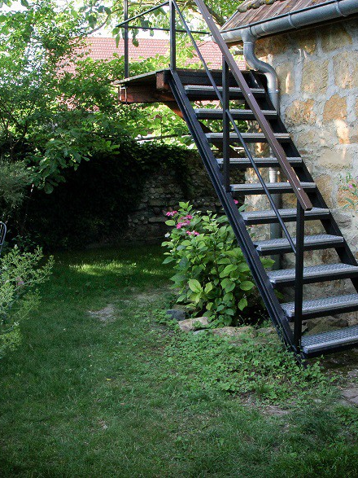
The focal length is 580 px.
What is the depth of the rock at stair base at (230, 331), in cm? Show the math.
Opposite edges: (212, 331), (253, 330)
Real span ~ 33.1 cm
Apparent span = sqrt((253 - 212)**2 + (331 - 330)**2) = 41 px
Depth = focal length * real span / apparent span = 580 * 33.1 / 41 = 468.2 cm
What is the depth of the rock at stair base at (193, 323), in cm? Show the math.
Opposite edges: (178, 326), (209, 322)
Real span ~ 26.3 cm
Apparent span = sqrt((209 - 178)**2 + (326 - 322)**2) = 31 px
Depth = focal length * real span / apparent span = 580 * 26.3 / 31 = 492.1 cm
